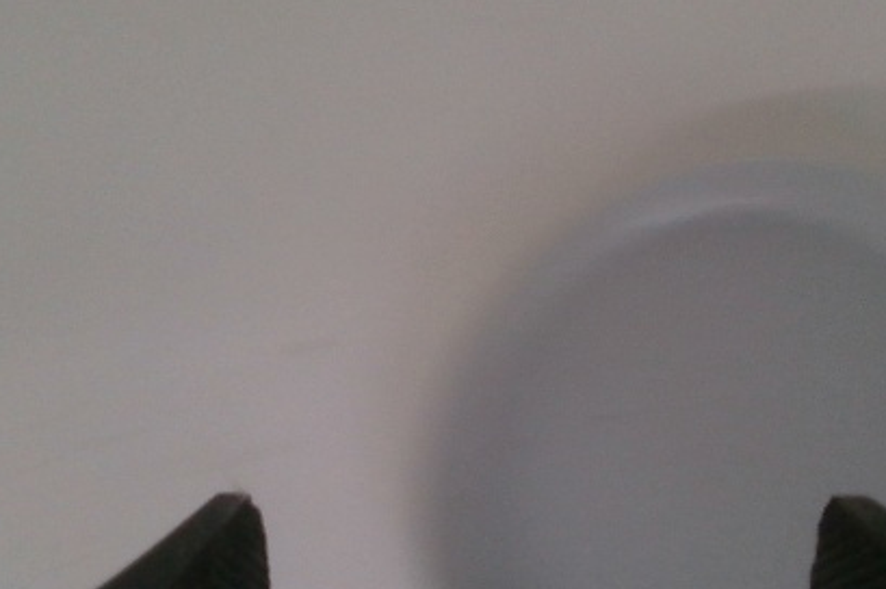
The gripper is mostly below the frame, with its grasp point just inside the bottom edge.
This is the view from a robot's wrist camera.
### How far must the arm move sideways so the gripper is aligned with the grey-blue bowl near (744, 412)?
0.071 m to the right

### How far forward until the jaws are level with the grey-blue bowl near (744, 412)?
approx. 0.168 m

